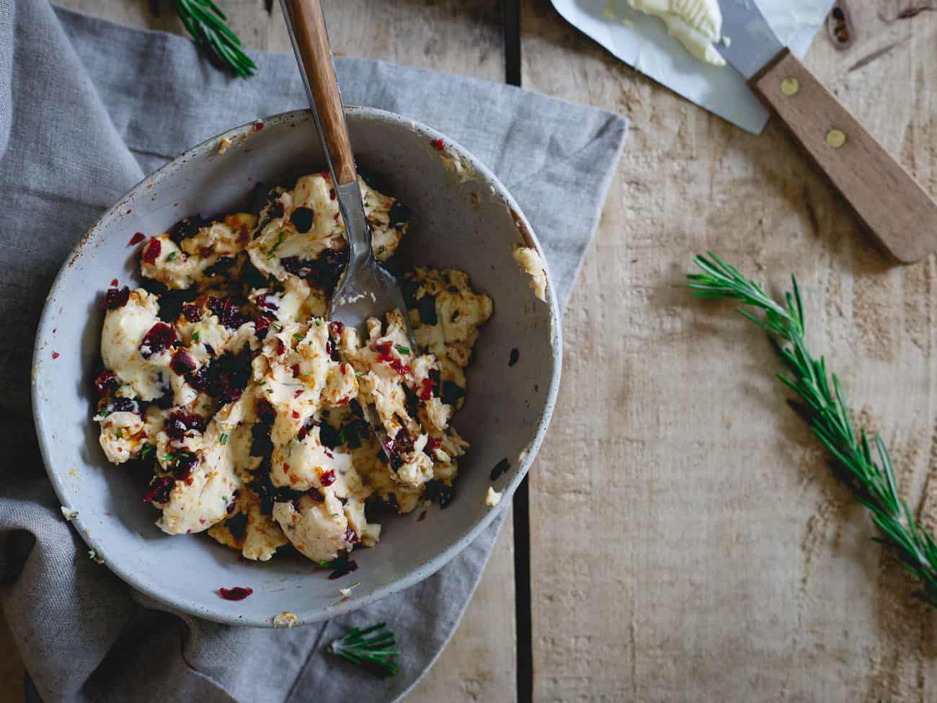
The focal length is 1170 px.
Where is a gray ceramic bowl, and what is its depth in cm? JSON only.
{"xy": [434, 235], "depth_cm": 44.7}
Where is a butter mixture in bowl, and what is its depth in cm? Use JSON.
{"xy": [283, 378], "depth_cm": 41.1}
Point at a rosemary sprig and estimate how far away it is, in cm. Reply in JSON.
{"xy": [369, 649], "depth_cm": 46.7}
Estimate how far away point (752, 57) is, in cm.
48.4
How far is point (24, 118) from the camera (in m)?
0.45
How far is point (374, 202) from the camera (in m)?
0.43
